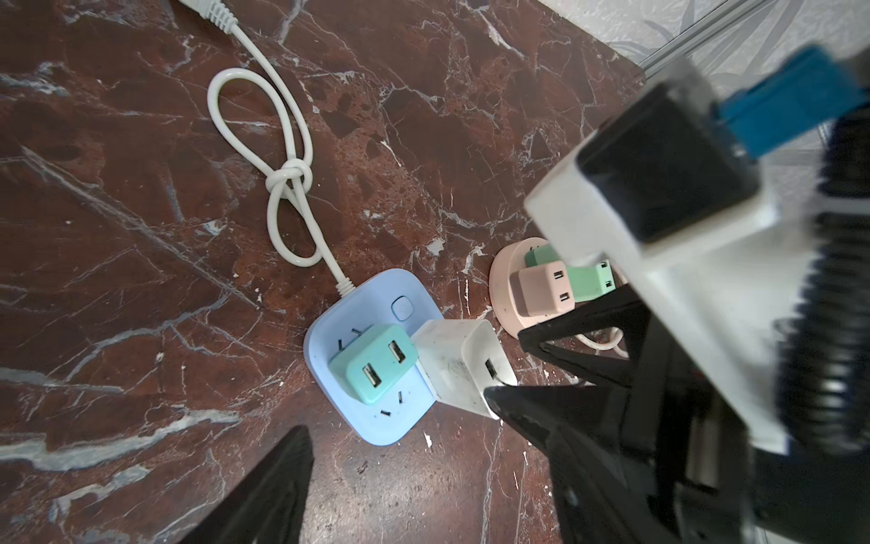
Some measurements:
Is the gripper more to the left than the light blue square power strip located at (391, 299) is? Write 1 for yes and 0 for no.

0

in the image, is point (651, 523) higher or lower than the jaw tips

lower

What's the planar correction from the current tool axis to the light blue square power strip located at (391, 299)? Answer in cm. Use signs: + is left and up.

[2.9, -3.2]

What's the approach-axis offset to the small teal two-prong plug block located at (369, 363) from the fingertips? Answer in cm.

6.6

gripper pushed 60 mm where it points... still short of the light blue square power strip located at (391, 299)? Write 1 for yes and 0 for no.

1

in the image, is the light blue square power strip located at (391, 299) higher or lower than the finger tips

higher

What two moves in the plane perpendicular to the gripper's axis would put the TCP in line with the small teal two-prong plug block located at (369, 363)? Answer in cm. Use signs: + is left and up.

[3.3, -2.9]

